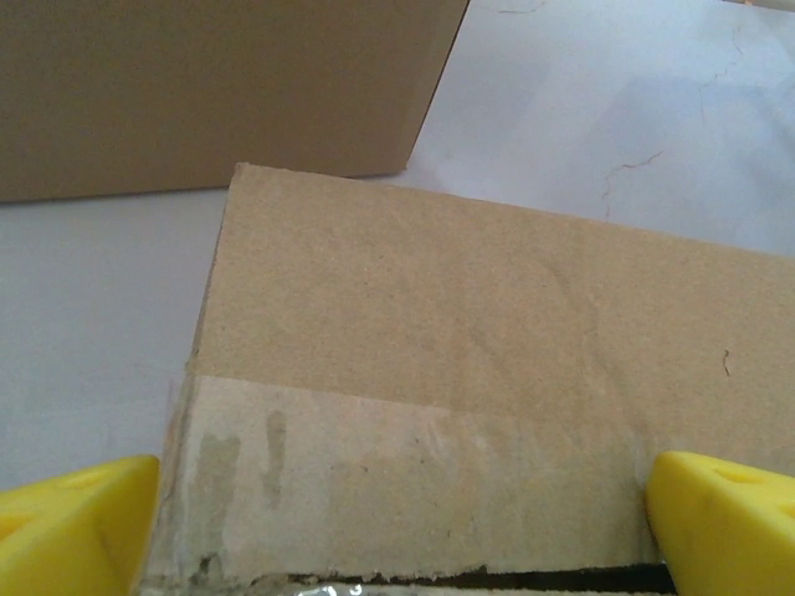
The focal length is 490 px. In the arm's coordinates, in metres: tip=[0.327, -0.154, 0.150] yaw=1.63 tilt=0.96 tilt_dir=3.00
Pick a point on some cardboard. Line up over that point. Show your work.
Cardboard: at (440, 385)
Going straight down, the gripper lands at: (406, 479)
Gap right in the image ≈ 0.005 m
Gap up in the image ≈ 0.017 m
Image right, in the arm's axes = (cos(yaw), sin(yaw)) = (cos(1.63), sin(1.63)) = (-0.059, 0.998)
Image up, in the arm's axes = (-sin(yaw), cos(yaw)) = (-0.998, -0.059)
Move = gap right × image right + gap up × image up = 0.005 × (-0.059, 0.998) + 0.017 × (-0.998, -0.059) = (-0.017, 0.004) m
Target = tip + move = (0.327, -0.154) + (-0.017, 0.004) = (0.310, -0.150) m
Length of the move = √((-0.017)² + 0.004²) = 0.017 m
Lined up to begin with (within 0.02 m)? 0.017 < 0.02, so yes
